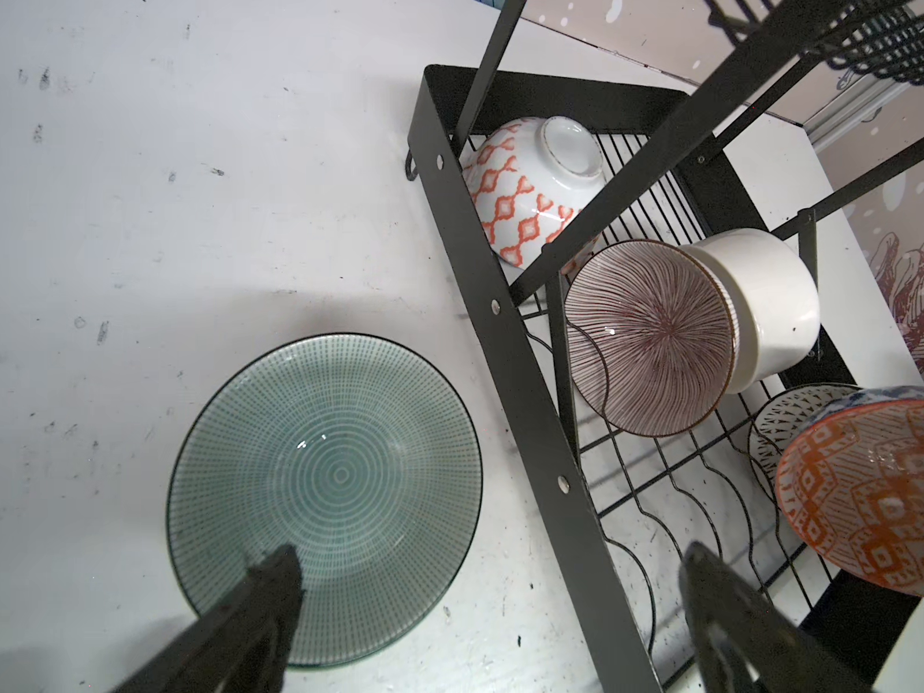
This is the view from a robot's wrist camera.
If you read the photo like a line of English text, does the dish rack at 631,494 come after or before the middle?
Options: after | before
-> after
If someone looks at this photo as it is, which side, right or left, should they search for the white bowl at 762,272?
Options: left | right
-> right
